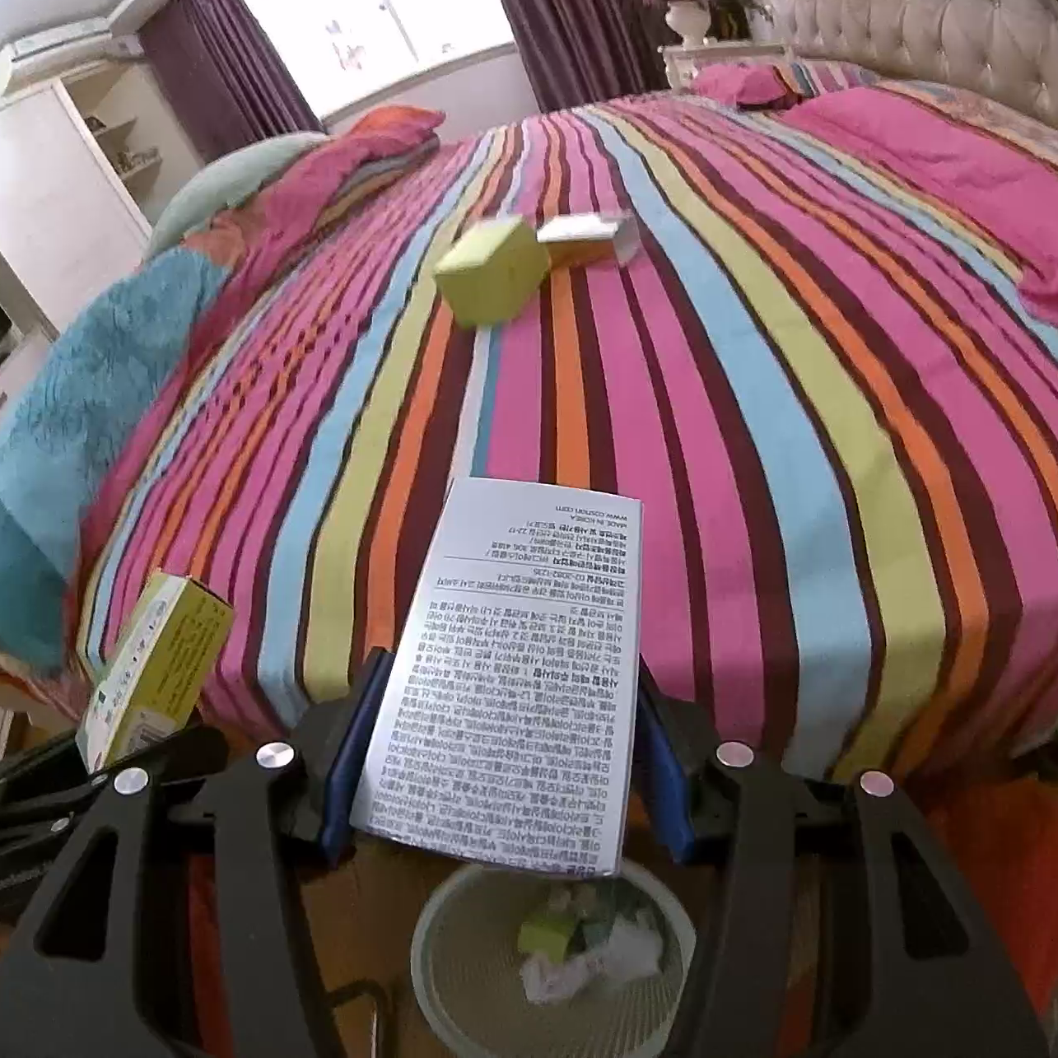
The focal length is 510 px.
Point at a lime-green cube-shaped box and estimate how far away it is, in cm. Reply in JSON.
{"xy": [491, 272], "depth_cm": 31.2}
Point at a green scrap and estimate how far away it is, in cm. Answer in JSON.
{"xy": [545, 934], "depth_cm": 41.4}
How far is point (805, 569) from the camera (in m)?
0.17
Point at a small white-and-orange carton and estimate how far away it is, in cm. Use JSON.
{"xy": [583, 234], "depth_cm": 33.8}
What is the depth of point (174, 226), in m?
0.70
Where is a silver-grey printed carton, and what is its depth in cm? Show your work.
Pixel: (514, 688)
Opposite edges: (393, 659), (637, 690)
Size in the image = sqrt((637 - 393)**2 + (690 - 659)**2) = 246 px
True size ~ 4.7 cm
Depth = focal length * true size / size in the image = 510 * 4.7 / 246 = 9.7 cm
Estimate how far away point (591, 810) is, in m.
0.07
